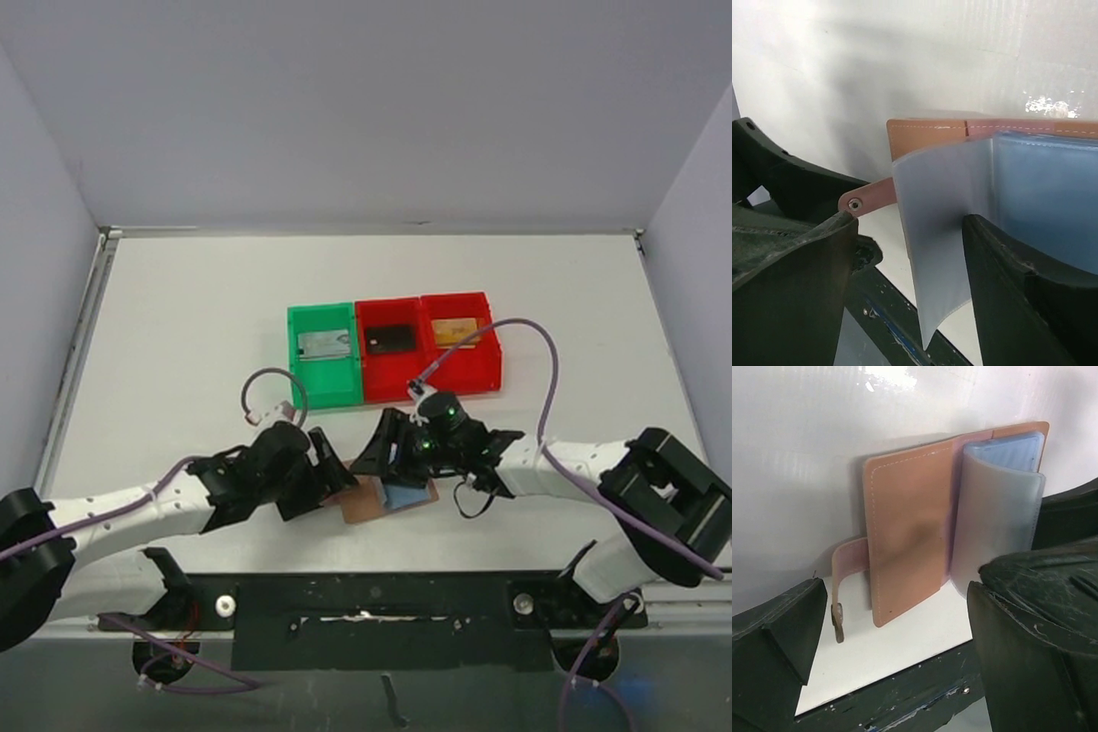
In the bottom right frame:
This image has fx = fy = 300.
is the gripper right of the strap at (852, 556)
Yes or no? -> Yes.
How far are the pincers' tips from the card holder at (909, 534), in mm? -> Approximately 35 mm.
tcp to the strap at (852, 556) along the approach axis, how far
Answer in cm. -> Approximately 1.6 cm.
